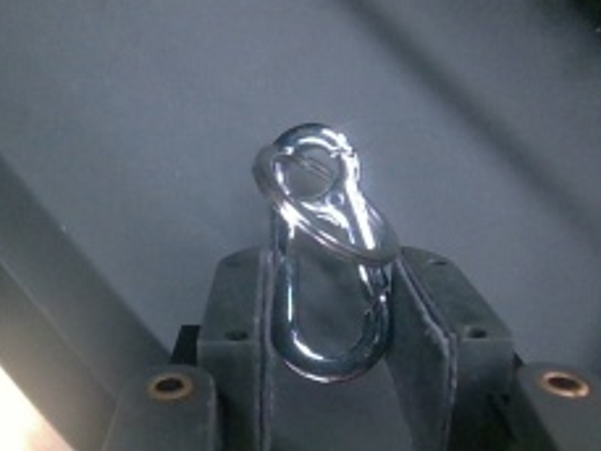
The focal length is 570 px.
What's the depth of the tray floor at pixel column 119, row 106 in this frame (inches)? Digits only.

5.5

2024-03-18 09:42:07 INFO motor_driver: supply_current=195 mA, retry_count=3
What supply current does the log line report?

195 mA

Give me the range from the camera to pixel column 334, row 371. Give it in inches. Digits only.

4.1

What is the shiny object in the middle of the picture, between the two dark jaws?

A metal carabiner with a ring on it.

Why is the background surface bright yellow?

It isn't yellow; it's grey.

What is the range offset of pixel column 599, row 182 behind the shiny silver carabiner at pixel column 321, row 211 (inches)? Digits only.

1.2

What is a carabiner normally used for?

Clipping things together, such as keys or ropes.

